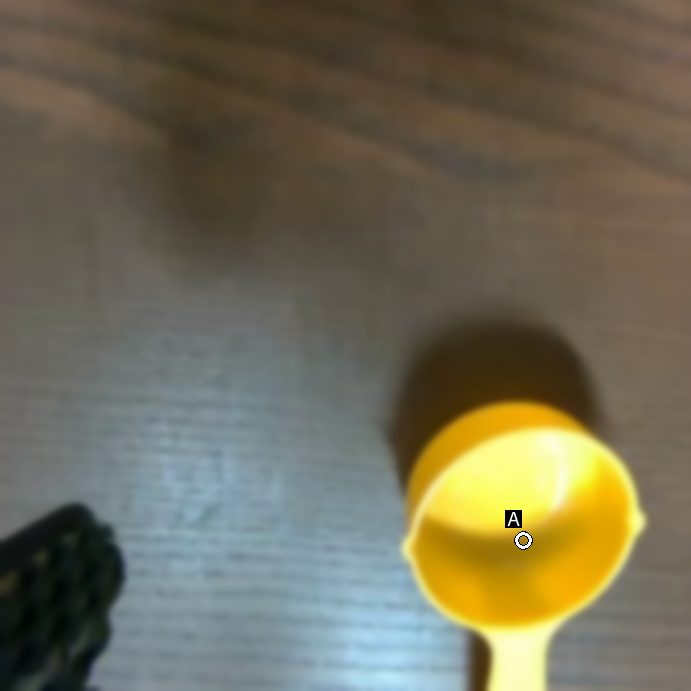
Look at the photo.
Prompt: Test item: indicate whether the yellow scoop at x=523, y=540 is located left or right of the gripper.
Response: Right

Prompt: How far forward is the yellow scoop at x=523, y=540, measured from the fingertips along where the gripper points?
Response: 9 centimetres

